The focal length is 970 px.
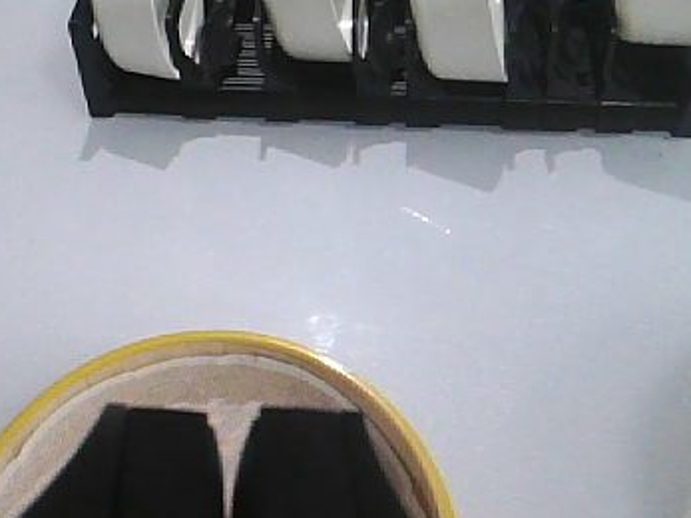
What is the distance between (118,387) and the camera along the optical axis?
1.565ft

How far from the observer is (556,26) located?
0.68 m

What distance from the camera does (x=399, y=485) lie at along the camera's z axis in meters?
0.47

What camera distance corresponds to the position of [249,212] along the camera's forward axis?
2.017ft

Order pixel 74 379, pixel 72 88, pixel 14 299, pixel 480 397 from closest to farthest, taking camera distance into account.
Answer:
pixel 74 379 → pixel 480 397 → pixel 14 299 → pixel 72 88

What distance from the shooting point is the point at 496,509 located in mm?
494

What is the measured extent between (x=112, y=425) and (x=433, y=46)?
0.53m

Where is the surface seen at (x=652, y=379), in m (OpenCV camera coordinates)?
(0.161, 0.064, 0.542)

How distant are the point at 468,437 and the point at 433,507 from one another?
0.10m

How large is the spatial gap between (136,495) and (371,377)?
0.45 meters

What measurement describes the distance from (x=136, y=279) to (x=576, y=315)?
25.5 cm

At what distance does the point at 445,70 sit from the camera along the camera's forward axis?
0.63m

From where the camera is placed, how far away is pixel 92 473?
3.77 inches

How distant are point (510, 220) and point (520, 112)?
79mm

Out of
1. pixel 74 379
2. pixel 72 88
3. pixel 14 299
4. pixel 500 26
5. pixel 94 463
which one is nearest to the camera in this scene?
pixel 94 463

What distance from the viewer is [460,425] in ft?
1.72

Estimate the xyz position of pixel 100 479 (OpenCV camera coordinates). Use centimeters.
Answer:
(-2.4, 2.2, 9.5)

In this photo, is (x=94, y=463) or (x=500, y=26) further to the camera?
(x=500, y=26)

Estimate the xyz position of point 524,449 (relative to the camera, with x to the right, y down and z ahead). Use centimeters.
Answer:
(9.1, 9.7, 51.6)

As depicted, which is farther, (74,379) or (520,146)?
(520,146)

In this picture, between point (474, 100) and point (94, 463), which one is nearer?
point (94, 463)

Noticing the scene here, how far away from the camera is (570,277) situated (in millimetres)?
585

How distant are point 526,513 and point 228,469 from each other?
14.9cm
